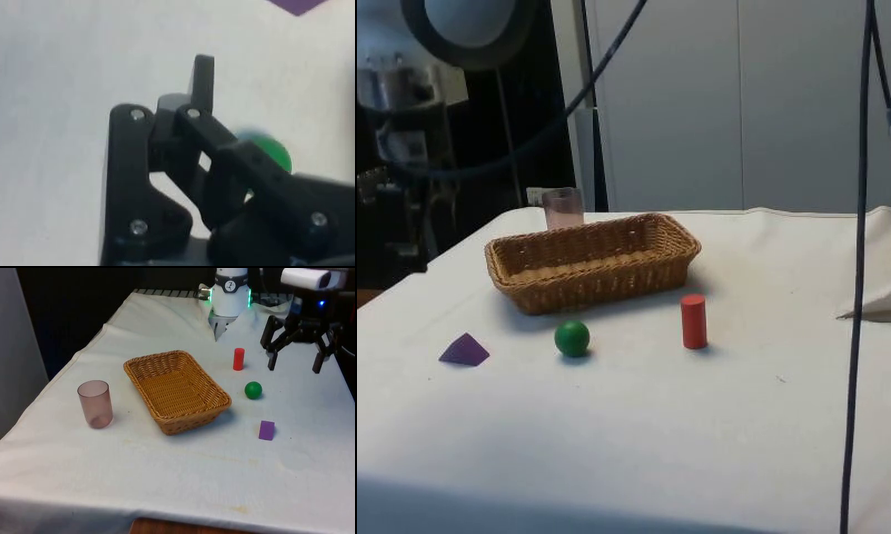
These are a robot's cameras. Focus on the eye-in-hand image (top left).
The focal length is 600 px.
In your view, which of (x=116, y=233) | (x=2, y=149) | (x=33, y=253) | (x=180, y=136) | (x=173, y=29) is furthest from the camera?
(x=33, y=253)

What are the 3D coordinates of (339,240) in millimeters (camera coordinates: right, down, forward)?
(38, 25, 136)

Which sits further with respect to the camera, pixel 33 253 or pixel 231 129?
pixel 33 253

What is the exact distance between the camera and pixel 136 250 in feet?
0.45

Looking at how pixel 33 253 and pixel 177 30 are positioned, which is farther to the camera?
pixel 33 253

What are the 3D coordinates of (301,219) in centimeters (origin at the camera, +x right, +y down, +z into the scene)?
(2.8, 2.0, 13.5)

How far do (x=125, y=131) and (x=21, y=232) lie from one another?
0.33 meters

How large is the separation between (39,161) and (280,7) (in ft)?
0.65

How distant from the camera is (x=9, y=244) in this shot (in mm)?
476

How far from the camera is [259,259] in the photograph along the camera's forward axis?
0.13 meters

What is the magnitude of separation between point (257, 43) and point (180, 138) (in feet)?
0.75

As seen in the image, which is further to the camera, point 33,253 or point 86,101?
point 33,253

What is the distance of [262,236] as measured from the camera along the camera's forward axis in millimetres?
139

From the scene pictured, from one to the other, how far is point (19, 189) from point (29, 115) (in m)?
0.07

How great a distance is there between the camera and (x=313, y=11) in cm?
38.2

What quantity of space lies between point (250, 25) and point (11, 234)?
243mm

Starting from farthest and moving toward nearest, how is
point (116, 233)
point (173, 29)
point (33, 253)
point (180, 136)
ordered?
point (33, 253) > point (173, 29) > point (180, 136) > point (116, 233)

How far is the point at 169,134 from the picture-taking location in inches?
6.98

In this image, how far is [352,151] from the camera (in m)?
0.45

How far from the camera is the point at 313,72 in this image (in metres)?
0.41

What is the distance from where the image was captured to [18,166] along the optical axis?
434mm

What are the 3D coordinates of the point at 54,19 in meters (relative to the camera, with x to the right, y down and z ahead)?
(-0.073, -0.067, 0.375)
